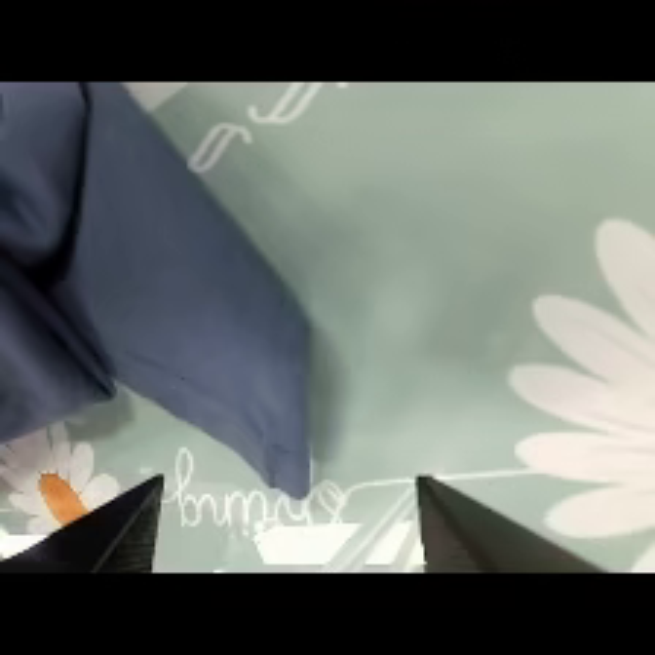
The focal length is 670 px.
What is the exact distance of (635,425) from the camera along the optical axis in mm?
165

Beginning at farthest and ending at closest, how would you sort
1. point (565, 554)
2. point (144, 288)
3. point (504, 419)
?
point (144, 288) → point (504, 419) → point (565, 554)

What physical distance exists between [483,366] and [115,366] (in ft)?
0.52

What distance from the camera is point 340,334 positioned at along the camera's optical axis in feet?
0.67

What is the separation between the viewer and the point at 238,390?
24.2 centimetres

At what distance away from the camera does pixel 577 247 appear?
0.510 ft

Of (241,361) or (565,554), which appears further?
(241,361)

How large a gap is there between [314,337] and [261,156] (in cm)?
5.7

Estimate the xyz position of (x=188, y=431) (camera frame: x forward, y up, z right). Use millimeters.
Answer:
(272, -27, -39)

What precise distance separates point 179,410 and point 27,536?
20.4 cm

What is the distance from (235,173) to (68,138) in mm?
71

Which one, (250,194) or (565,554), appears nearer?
(565,554)

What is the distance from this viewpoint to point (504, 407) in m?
0.18

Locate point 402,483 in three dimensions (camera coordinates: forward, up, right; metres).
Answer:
(0.217, -0.039, 0.038)

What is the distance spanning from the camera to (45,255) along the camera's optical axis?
0.876ft

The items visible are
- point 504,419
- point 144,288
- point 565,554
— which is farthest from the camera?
point 144,288

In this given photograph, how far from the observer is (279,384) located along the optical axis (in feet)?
0.75

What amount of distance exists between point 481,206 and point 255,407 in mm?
110

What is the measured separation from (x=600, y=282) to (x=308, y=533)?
14.5 cm

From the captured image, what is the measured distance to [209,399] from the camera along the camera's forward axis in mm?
254

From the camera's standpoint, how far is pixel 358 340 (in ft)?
0.67

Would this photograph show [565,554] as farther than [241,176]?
No

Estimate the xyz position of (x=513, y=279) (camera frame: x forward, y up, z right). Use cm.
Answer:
(16.7, 2.1, 5.7)
